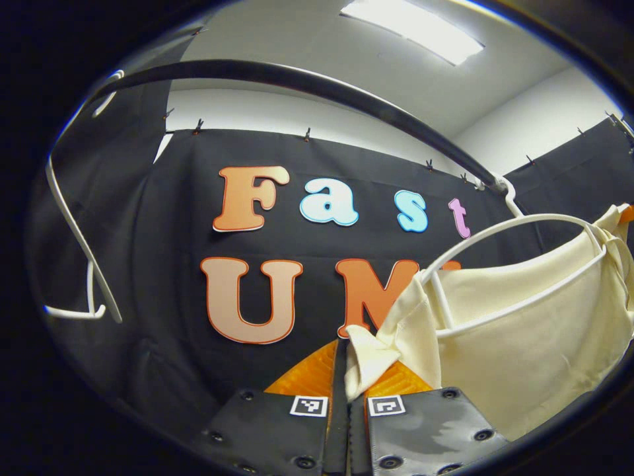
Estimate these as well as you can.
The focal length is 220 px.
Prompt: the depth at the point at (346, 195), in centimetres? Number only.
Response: 82.1

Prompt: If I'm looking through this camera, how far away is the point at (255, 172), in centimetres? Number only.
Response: 77.1

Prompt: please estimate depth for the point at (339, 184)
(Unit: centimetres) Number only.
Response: 84.2

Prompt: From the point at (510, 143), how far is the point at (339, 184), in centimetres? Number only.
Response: 256.7

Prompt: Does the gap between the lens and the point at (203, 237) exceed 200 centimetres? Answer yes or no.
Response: No.

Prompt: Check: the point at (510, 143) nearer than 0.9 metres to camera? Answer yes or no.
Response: No.

